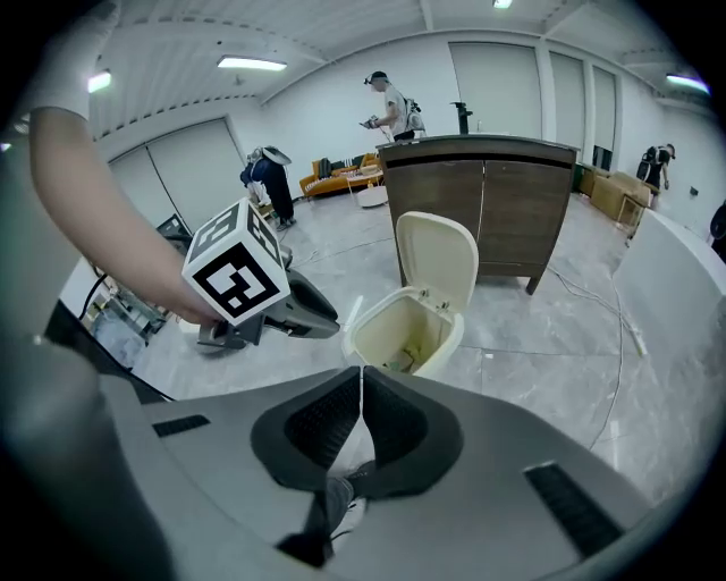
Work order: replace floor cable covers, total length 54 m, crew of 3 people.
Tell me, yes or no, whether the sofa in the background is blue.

No, the sofa is orange.

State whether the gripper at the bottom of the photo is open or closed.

Closed, or nearly so

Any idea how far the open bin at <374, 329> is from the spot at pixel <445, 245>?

29 cm

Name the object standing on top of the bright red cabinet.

The cabinet is dark brown, not red; a dark upright object stands on it

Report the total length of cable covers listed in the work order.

54 m

